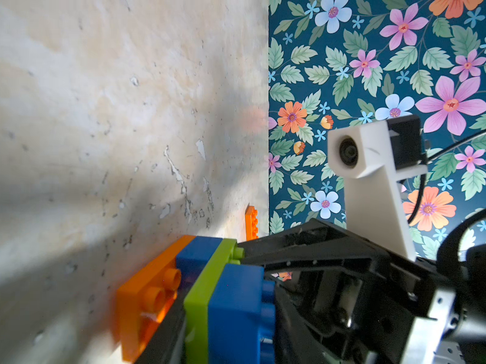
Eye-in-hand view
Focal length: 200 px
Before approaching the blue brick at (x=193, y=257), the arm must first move 0.02 m to the left and 0.01 m up.
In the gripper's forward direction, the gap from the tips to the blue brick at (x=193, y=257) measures 0.02 m.
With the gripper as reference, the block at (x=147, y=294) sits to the left.
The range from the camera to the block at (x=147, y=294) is 0.09 m.
